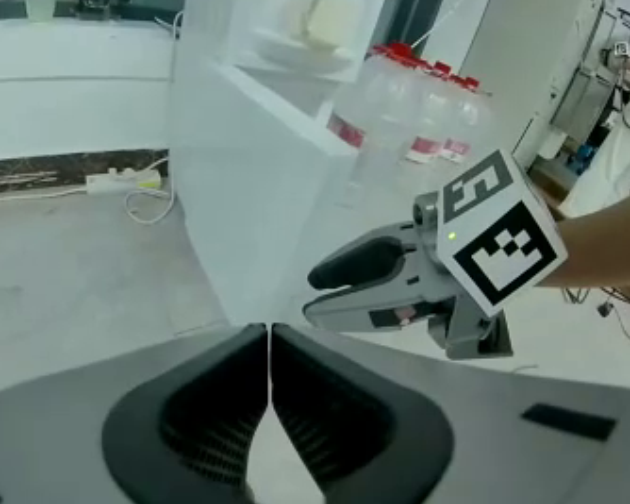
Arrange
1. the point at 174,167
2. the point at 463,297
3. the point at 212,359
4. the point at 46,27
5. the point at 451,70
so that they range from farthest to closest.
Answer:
1. the point at 451,70
2. the point at 174,167
3. the point at 46,27
4. the point at 463,297
5. the point at 212,359

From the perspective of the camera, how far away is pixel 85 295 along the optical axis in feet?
1.402

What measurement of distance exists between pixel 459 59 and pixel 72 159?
5.360 ft

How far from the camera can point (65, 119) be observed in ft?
1.432

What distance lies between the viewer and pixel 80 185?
0.551 m

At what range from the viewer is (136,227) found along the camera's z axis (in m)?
0.560

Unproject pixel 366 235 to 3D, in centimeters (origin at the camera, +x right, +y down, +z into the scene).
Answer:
(5.3, -1.6, 29.2)

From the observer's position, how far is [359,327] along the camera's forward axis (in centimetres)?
23.6

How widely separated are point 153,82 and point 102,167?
260mm

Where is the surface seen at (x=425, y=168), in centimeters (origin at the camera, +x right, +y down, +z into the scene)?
(43.8, -30.6, 106.5)

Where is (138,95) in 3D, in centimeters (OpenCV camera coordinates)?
(-40.3, -34.9, 50.4)

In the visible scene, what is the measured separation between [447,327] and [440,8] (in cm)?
164.2

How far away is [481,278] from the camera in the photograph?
0.178 m

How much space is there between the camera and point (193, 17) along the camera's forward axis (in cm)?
38.1

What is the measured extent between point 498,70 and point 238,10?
51.75 inches

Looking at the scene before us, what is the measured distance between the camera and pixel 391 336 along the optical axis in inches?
24.46

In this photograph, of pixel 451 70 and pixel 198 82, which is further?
pixel 451 70

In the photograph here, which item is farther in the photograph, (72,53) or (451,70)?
(451,70)

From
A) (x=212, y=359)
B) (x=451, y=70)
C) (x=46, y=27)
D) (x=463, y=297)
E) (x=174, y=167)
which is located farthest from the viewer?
(x=451, y=70)

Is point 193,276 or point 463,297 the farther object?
point 193,276

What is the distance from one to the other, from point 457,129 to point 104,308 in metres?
1.286

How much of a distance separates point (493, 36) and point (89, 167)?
66.09 inches

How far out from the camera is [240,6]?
0.287 meters
